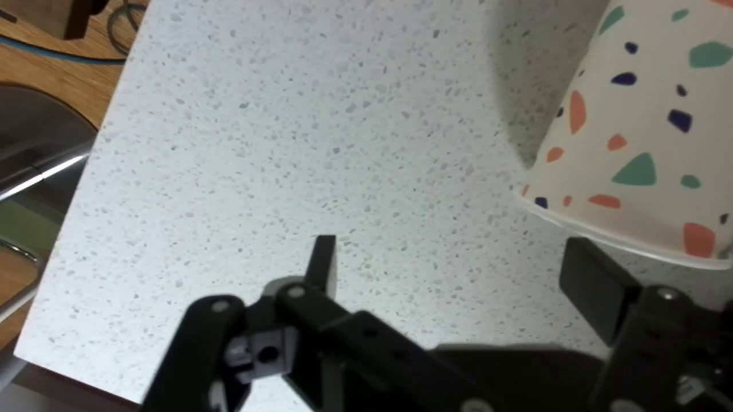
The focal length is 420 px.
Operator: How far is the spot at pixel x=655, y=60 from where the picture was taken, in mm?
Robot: 143 mm
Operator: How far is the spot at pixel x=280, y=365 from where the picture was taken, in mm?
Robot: 116 mm
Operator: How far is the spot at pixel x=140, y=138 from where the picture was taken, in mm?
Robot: 219 mm
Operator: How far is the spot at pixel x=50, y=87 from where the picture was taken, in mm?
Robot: 1095 mm
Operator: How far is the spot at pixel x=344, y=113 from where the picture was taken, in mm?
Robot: 214 mm
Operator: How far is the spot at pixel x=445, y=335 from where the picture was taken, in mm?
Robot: 278 mm
